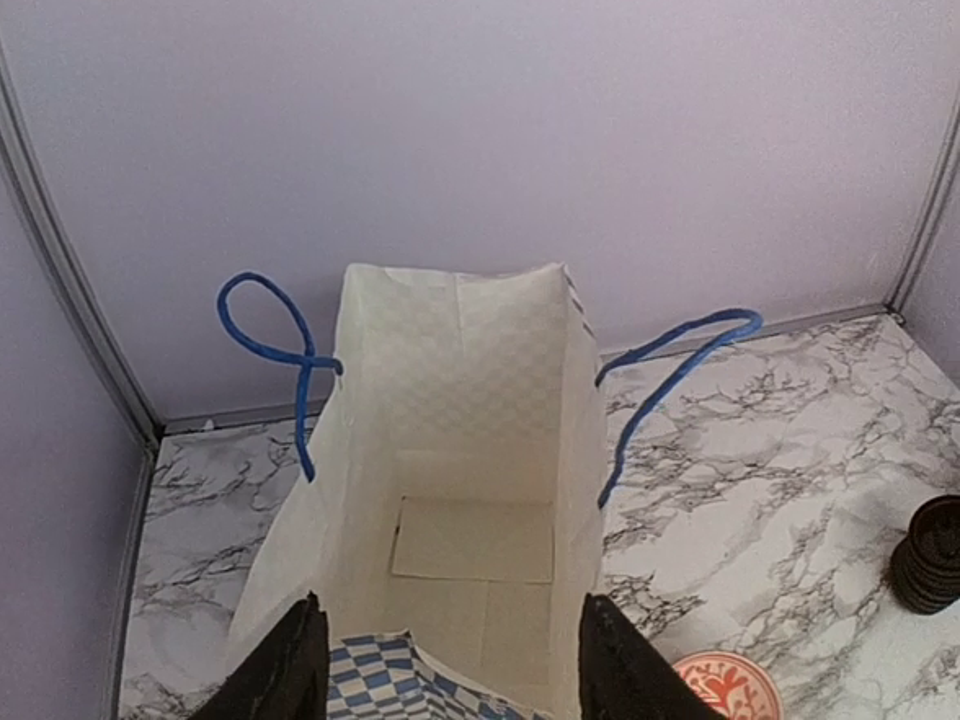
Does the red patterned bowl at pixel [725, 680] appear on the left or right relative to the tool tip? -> right
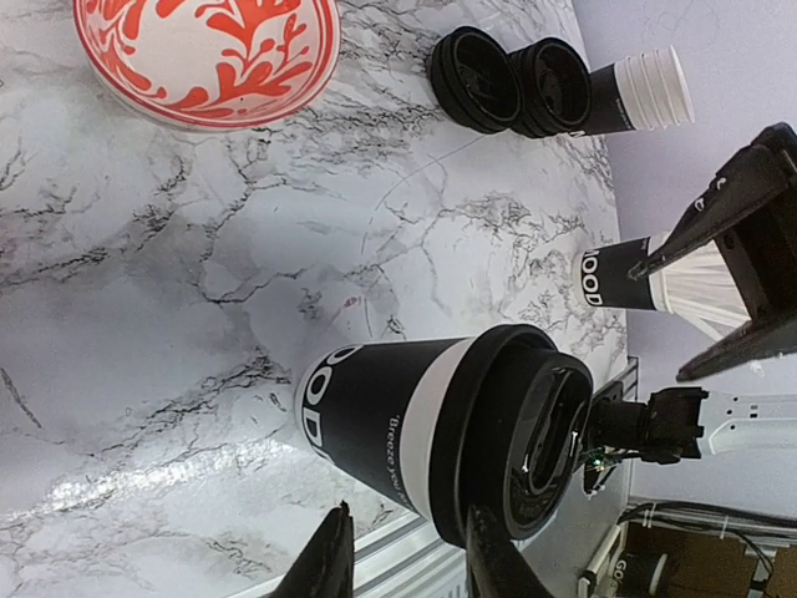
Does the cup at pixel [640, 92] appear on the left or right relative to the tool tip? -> right
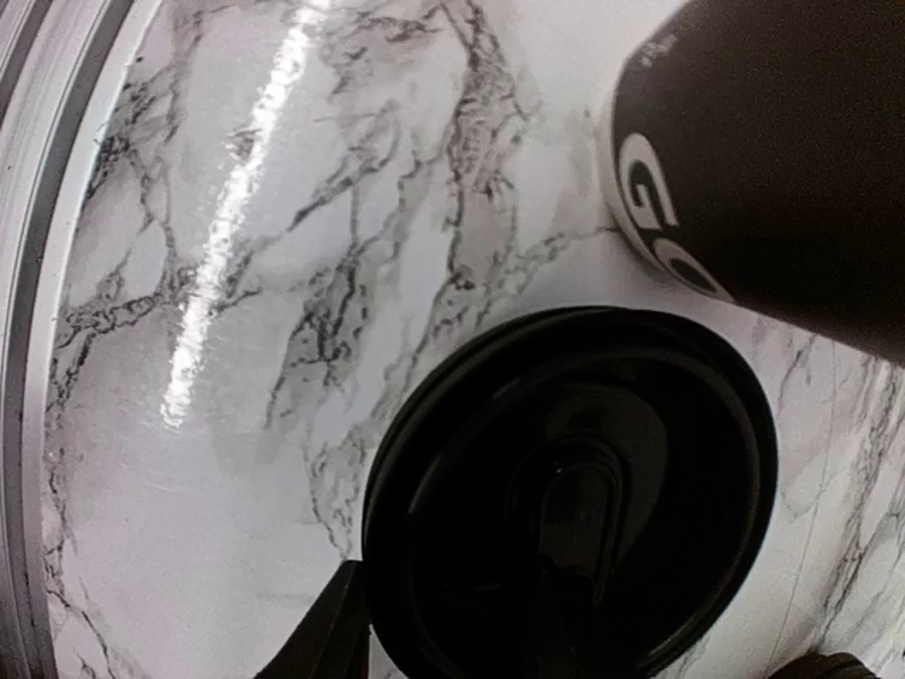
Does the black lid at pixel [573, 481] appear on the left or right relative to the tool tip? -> right
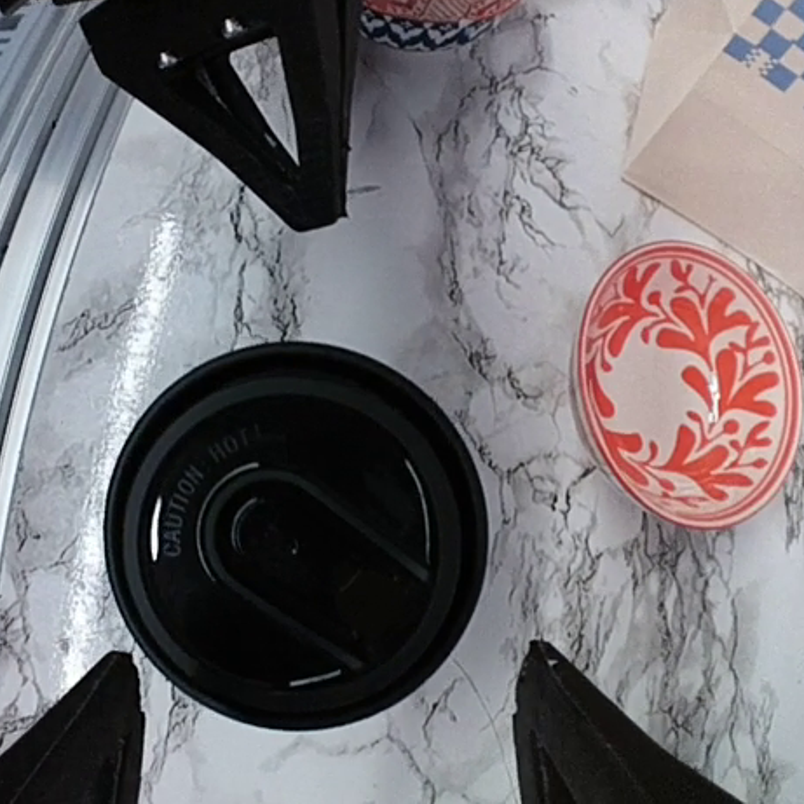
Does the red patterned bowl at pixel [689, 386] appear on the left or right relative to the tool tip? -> right
